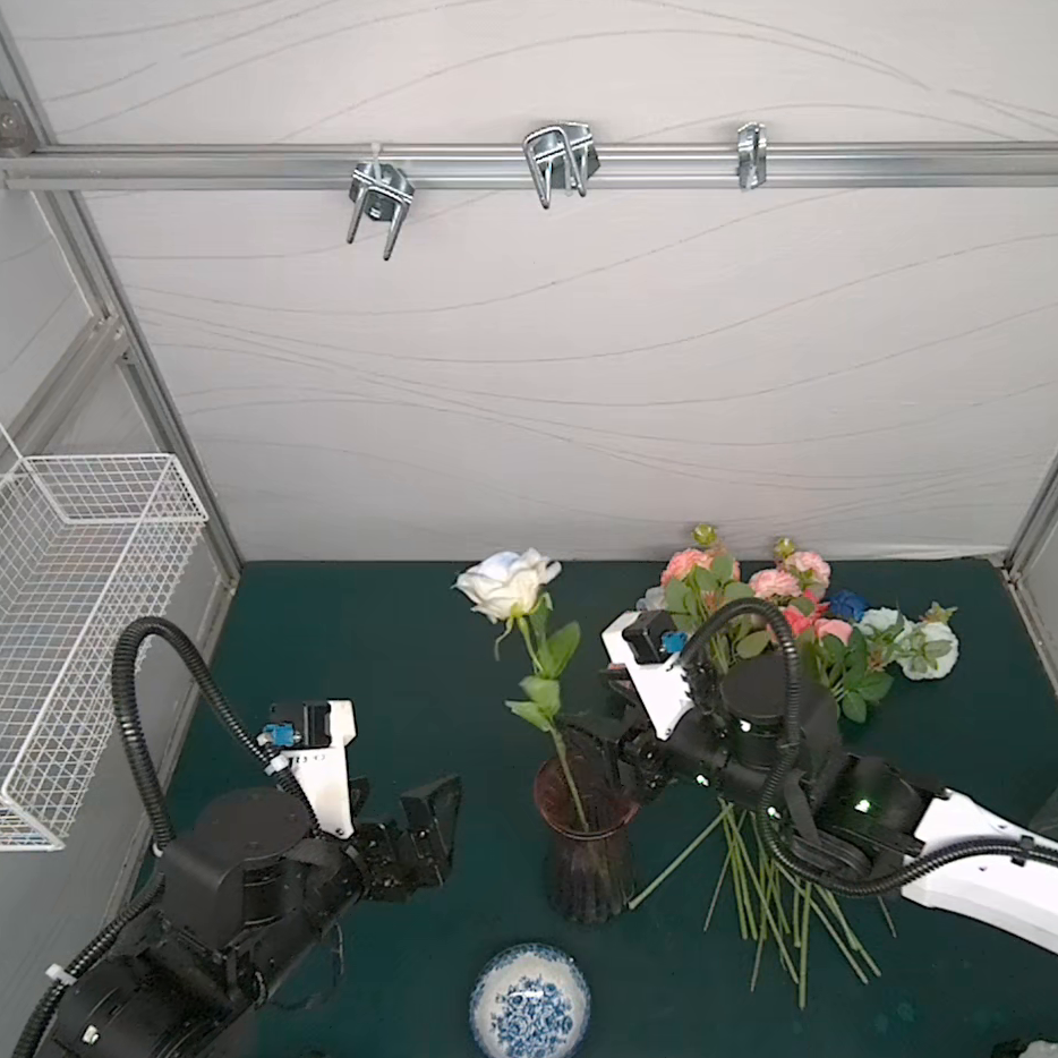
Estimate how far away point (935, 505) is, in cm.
121.4
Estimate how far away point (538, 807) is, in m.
0.74
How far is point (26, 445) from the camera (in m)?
0.79
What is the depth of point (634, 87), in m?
0.81
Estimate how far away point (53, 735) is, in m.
0.60
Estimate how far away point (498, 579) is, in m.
0.68
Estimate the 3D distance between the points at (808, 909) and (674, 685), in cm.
41.4
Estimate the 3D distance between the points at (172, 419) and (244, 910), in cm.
83.3
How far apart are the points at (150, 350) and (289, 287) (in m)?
0.21
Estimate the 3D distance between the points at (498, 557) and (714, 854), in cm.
44.5
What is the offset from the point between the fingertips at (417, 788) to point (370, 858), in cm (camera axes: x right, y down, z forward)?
-1.0, 2.8, -9.8
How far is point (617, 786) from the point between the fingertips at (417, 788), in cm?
15.8
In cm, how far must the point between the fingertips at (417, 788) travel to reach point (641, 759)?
18.1
